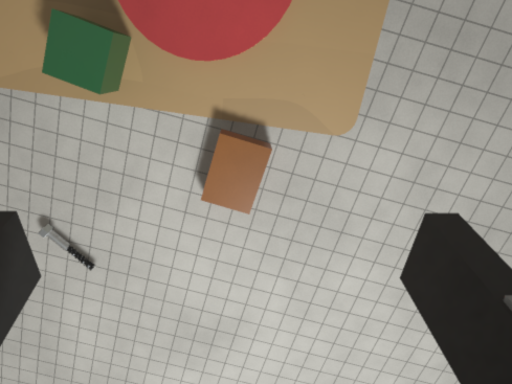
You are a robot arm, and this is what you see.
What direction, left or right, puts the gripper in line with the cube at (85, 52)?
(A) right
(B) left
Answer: B
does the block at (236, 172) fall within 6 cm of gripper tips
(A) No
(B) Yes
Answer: A
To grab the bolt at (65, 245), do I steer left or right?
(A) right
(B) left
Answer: B
